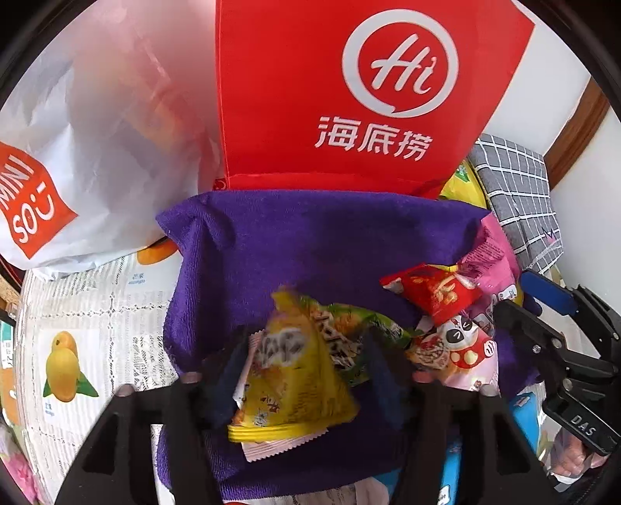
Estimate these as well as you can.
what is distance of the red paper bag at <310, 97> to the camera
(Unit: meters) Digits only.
0.118

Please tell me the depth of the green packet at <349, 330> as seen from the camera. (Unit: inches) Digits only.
5.2

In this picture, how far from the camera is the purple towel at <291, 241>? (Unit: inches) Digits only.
7.6

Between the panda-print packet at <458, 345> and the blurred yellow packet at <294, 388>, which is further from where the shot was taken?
panda-print packet

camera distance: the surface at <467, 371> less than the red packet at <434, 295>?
yep

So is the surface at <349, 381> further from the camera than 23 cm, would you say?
nope

